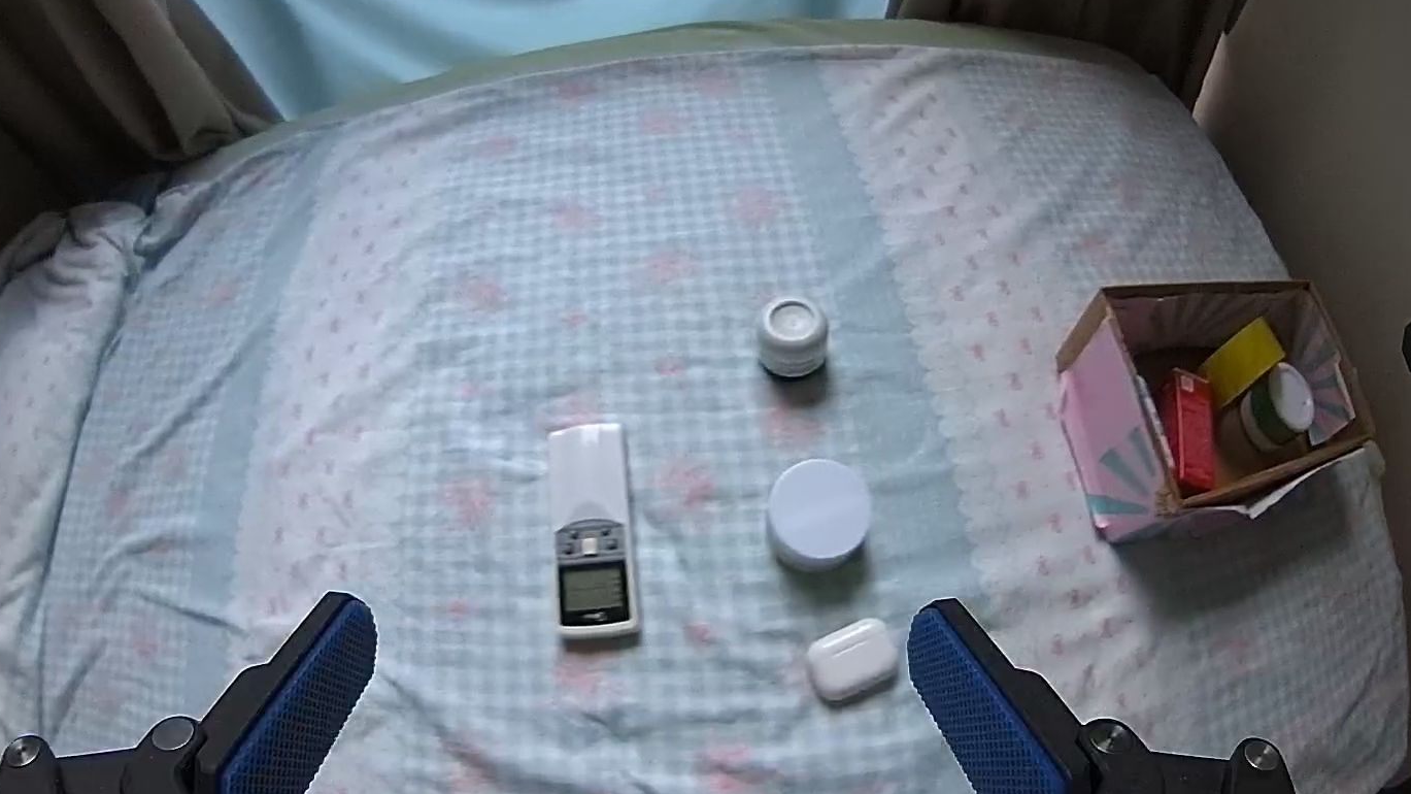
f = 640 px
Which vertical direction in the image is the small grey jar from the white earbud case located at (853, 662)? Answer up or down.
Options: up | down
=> up
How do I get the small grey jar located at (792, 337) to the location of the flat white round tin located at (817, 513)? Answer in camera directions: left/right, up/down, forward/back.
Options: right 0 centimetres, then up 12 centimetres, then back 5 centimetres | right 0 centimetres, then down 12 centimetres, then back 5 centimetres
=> right 0 centimetres, then down 12 centimetres, then back 5 centimetres
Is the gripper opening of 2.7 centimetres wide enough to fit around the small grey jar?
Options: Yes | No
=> No
